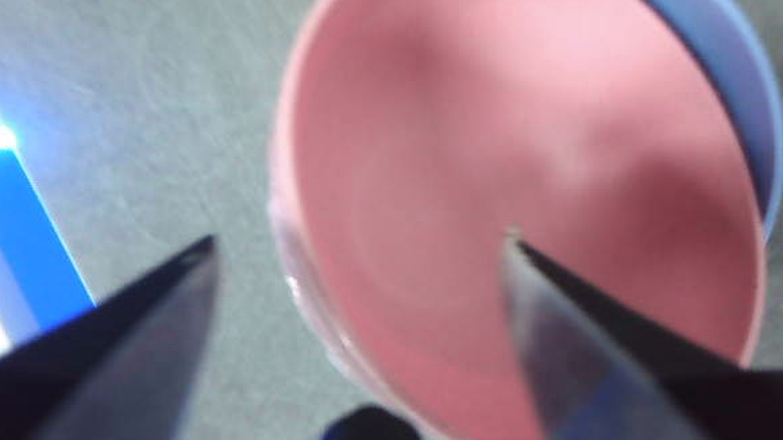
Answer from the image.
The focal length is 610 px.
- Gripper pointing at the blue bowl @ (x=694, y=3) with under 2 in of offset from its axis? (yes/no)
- No.
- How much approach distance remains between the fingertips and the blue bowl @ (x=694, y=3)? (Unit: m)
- I'd say 0.091 m.
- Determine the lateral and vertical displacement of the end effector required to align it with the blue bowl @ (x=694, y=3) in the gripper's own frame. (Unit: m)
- Shift 0.111 m right and 0.039 m up.
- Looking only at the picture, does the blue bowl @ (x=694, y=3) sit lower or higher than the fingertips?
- The blue bowl @ (x=694, y=3) is higher in the picture.
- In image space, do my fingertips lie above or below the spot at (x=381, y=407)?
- In the picture, the fingertips are above the spot at (x=381, y=407).
